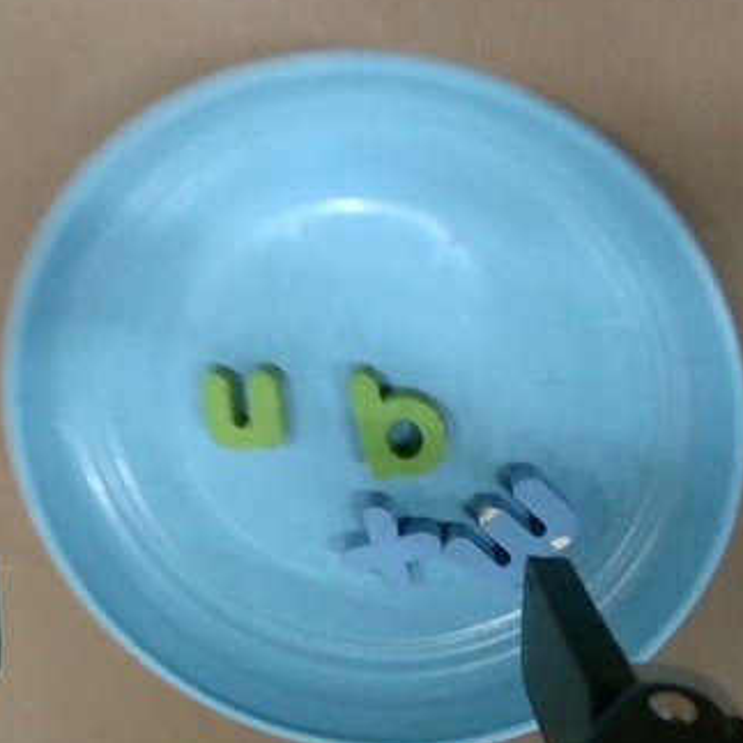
- grip width for the small green foam letter at (244, 410) (meters): 0.02
- the small green foam letter at (244, 410) distance from lens (meters): 0.26
